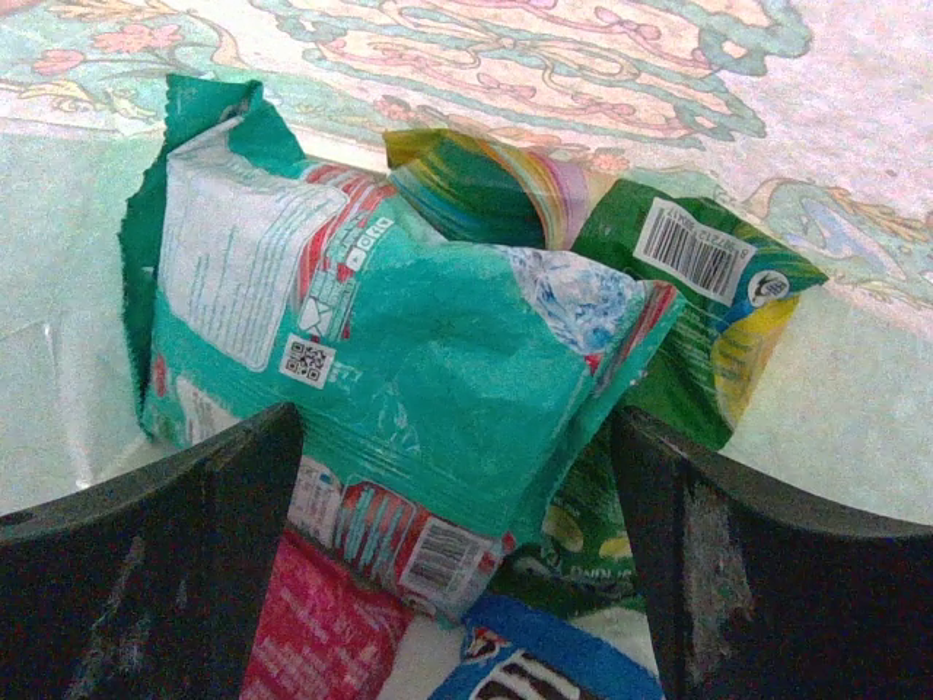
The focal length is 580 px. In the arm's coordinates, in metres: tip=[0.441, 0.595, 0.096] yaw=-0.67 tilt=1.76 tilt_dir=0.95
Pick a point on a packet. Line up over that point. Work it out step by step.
Packet: pixel (448, 371)
Spot straight below the gripper: (465, 410)
Offset right in the image ~ -0.007 m
Offset up in the image ~ -0.001 m
Image right, in the arm's axes = (cos(yaw), sin(yaw)) = (cos(-0.67), sin(-0.67)) = (0.784, -0.621)
Image up, in the arm's axes = (-sin(yaw), cos(yaw)) = (0.621, 0.784)
Move = offset right * image right + offset up * image up = -0.007 * (0.784, -0.621) + (-0.001) * (0.621, 0.784) = (-0.006, 0.004) m
Goal = tip + move = (0.441, 0.595) + (-0.006, 0.004) = (0.435, 0.599) m
Distance to move = sqrt((-0.006)**2 + 0.004**2) = 0.007 m
Lined up before the move (within 0.02 m)? 0.007 < 0.02, so yes
